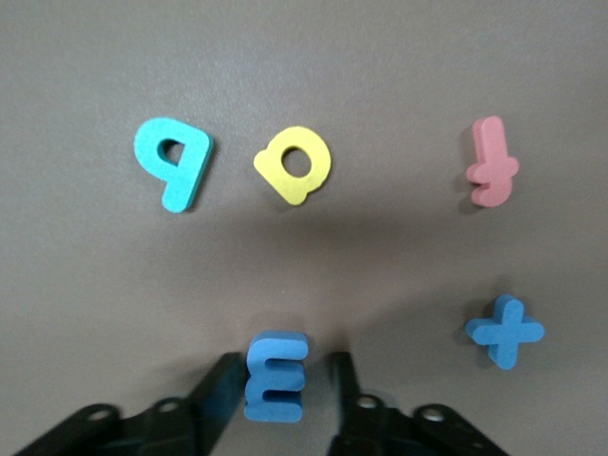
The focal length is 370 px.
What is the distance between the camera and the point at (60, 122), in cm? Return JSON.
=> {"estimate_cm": 13.4}
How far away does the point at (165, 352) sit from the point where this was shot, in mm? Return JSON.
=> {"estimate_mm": 149}
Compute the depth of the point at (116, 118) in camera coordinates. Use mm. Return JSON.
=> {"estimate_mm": 135}
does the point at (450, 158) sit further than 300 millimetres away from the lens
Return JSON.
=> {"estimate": false}
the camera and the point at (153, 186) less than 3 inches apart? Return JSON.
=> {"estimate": false}
